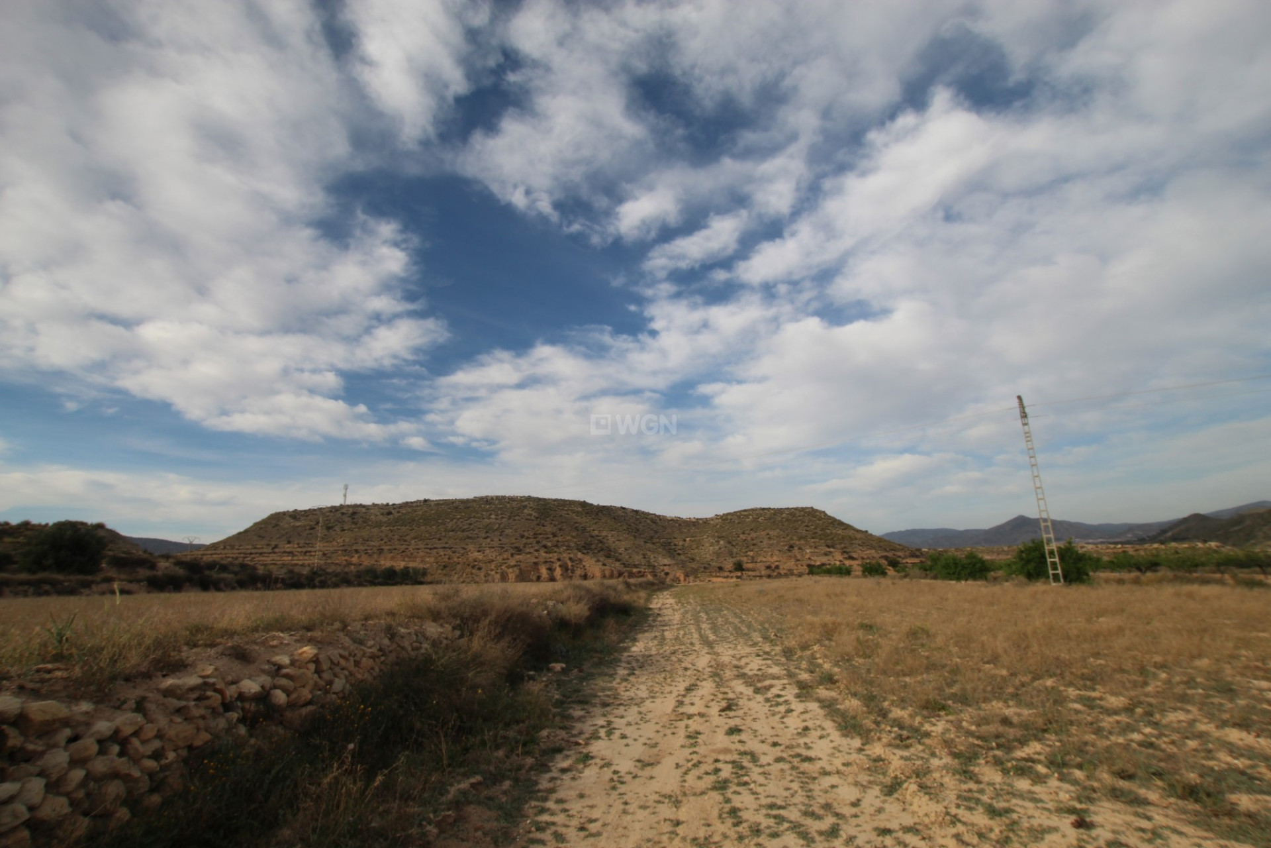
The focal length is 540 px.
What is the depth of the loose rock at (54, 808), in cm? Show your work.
Endpoints: (33, 809), (72, 809)
Physical size: about 26.8 cm
Size in pixels = 72 - 33 = 39 px
Depth = focal length * physical size / size in pixels = 540 * 26.8 / 39 = 371.1 cm
